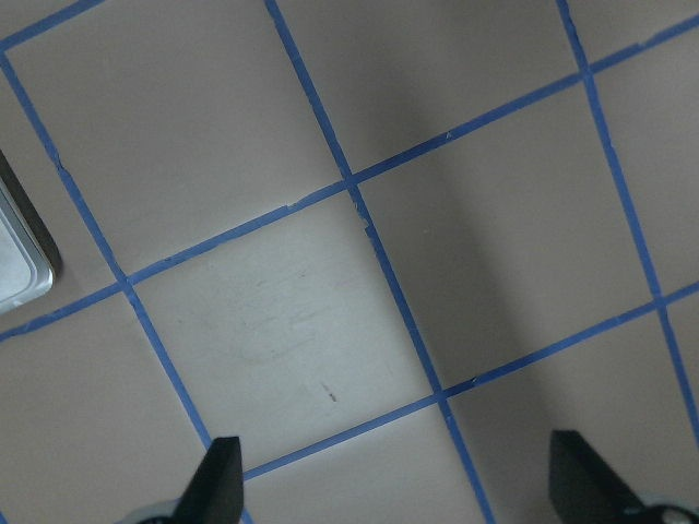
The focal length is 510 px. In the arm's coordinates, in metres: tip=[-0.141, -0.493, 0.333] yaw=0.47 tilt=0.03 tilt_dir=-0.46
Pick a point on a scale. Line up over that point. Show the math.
Scale: at (21, 259)
Going straight down, the gripper lands at: (361, 275)
Error right in the picture: about -0.305 m
Error up in the picture: about 0.028 m
Picture right, in the arm's axes = (cos(yaw), sin(yaw)) = (cos(0.47), sin(0.47)) = (0.892, 0.453)
Picture up, in the arm's axes = (-sin(yaw), cos(yaw)) = (-0.453, 0.892)
Move = error right * picture right + error up * picture up = -0.305 * (0.892, 0.453) + 0.028 * (-0.453, 0.892) = (-0.285, -0.113) m
New position = tip + move = (-0.141, -0.493) + (-0.285, -0.113) = (-0.426, -0.606) m
Distance to move = sqrt((-0.285)^2 + (-0.113)^2) = 0.307 m
Lined up before the move (within 0.02 m)? 0.307 >= 0.02, so no
